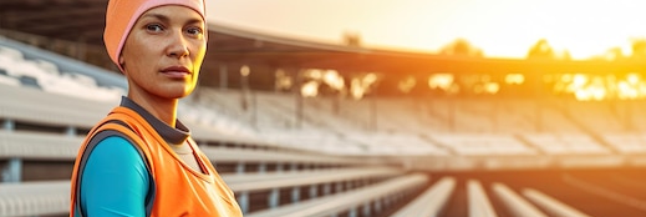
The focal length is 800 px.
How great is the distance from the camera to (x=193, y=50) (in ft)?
3.46

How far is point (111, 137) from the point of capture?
95cm

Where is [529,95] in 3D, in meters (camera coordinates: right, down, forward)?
(10.52, -0.67, 40.62)

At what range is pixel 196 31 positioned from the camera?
1.07 m

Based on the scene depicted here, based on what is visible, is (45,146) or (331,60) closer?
(45,146)

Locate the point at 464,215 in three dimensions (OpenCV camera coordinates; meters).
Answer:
(1.78, 1.34, 10.05)

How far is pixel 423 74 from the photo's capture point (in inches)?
1239

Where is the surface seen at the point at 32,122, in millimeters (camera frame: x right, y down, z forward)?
(-1476, 73, 4143)

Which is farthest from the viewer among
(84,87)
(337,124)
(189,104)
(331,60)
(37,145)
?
(337,124)

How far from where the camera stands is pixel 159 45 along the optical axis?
3.36 ft

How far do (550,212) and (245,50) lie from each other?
15049 millimetres

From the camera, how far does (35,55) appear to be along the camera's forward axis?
13499 millimetres

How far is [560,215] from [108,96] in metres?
7.66

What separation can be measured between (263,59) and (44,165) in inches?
834

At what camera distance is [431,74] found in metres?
31.5

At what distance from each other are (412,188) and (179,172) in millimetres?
13077

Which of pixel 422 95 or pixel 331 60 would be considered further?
pixel 422 95

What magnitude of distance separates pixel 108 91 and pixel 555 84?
161 feet

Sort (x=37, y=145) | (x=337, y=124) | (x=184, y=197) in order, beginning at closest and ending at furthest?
(x=184, y=197)
(x=37, y=145)
(x=337, y=124)

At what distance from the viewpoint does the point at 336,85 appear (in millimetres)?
44088

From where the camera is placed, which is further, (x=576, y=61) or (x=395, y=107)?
(x=395, y=107)

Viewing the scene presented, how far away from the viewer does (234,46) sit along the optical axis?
73.1 feet

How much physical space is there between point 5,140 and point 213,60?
73.7ft
